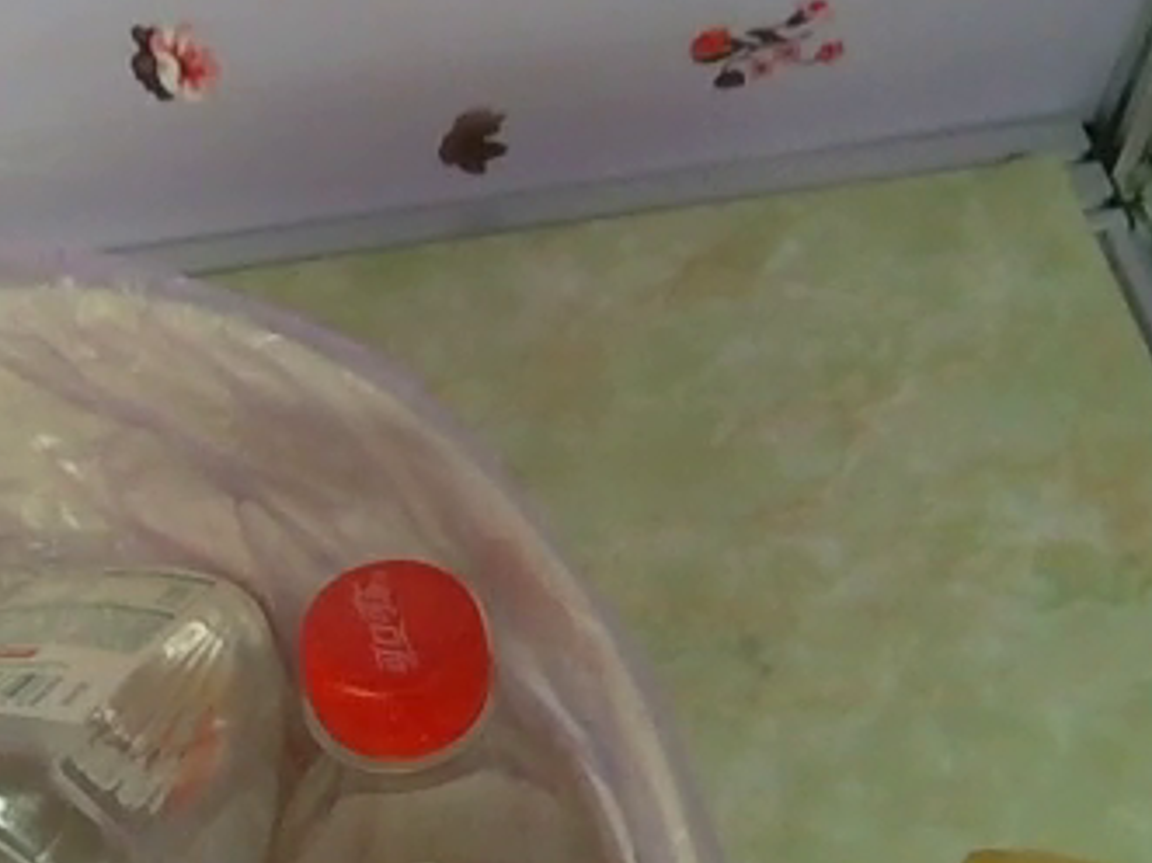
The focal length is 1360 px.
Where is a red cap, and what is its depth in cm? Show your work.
Pixel: (395, 645)
Edges: (396, 561), (396, 760)
Size in pixels = 760 - 561 = 199 px
Actual size ≈ 3.2 cm
Depth = focal length * actual size / size in pixels = 1360 * 3.2 / 199 = 21.9 cm
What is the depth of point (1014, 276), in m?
0.585
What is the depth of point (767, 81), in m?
0.623
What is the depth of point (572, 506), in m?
0.555
